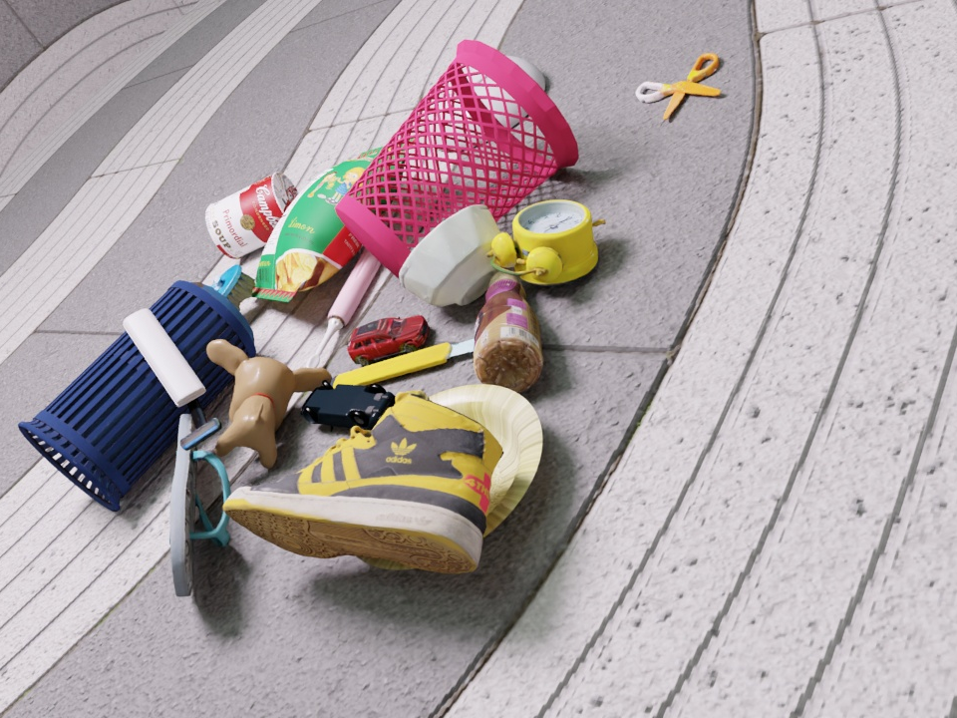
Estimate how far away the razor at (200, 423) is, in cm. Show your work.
Opposite edges: (213, 417), (185, 449)
True size parallel to the image plane: about 4.4 cm
Size in pixels = sqrt((213 - 185)^2 + (449 - 417)^2) = 43 px
Focal length: about 910 px
Distance = focal length * true size / size in pixels = 910 * 4.4 / 43 = 93.1 cm
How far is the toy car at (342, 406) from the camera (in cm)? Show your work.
Opposite edges: (303, 403), (393, 404)
True size parallel to the image plane: about 8.8 cm
Size in pixels = sqrt((393 - 303)^2 + (404 - 403)^2) = 90 px
Distance = focal length * true size / size in pixels = 910 * 8.8 / 90 = 89.0 cm
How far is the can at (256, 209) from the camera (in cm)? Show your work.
Opposite edges: (210, 238), (297, 194)
True size parallel to the image plane: about 13.9 cm
Size in pixels = sqrt((297 - 210)^2 + (238 - 194)^2) = 97 px
Distance = focal length * true size / size in pixels = 910 * 13.9 / 97 = 130.4 cm
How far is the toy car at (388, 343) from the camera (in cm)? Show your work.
Opposite edges: (347, 349), (428, 325)
True size parallel to the image plane: about 8.8 cm
Size in pixels = sqrt((428 - 347)^2 + (349 - 325)^2) = 84 px
Distance = focal length * true size / size in pixels = 910 * 8.8 / 84 = 95.3 cm
